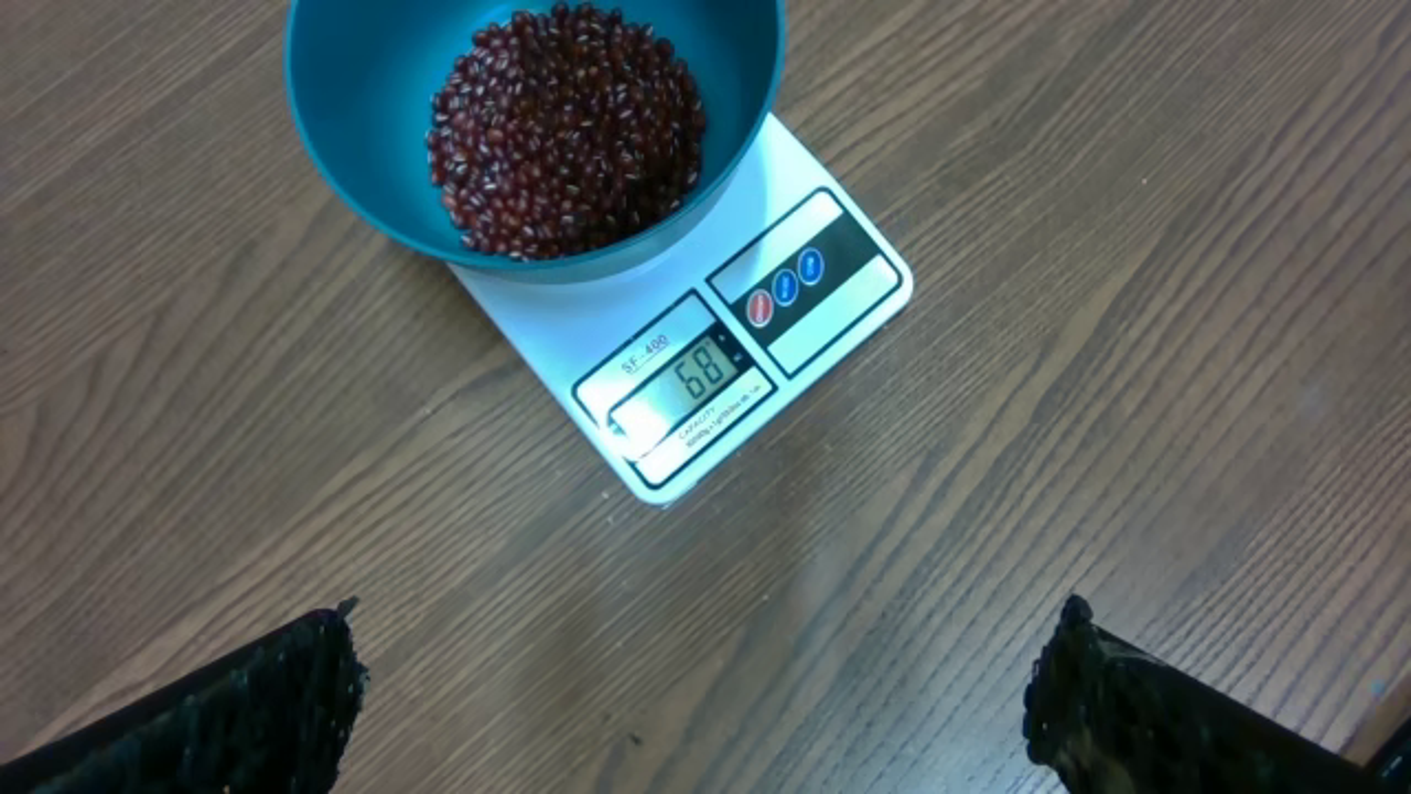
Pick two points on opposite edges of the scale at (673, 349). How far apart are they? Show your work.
Real span ≈ 15.2 cm
Edges: (552, 394), (824, 170)
Apparent span = sqrt((824 - 552)^2 + (394 - 170)^2) = 352 px
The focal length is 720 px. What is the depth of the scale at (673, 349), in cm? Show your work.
Distance = focal length * real span / apparent span = 720 * 15.2 / 352 = 31.1 cm
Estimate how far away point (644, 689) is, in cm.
29.2
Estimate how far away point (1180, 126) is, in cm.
33.7
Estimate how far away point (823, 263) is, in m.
0.307
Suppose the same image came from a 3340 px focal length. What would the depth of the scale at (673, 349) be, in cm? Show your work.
Distance = focal length * real span / apparent span = 3340 * 15.2 / 352 = 144.2 cm
